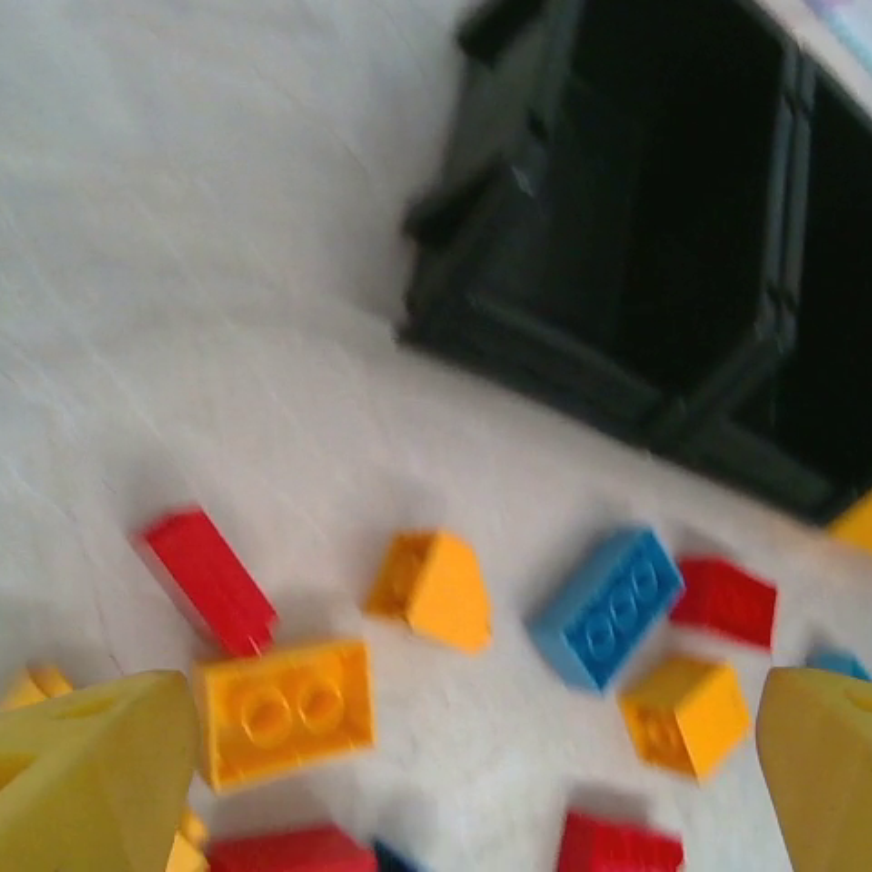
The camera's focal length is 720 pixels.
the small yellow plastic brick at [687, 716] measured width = 5.2 cm
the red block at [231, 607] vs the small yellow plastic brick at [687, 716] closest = the red block
